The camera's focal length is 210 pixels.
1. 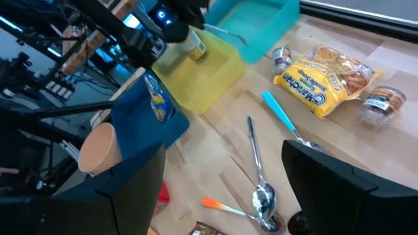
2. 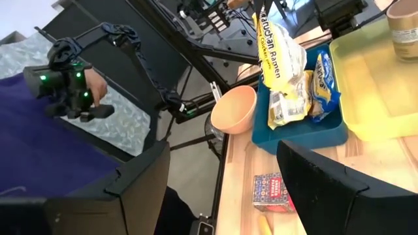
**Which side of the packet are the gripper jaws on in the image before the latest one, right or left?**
Left

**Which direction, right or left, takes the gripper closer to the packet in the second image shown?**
Right

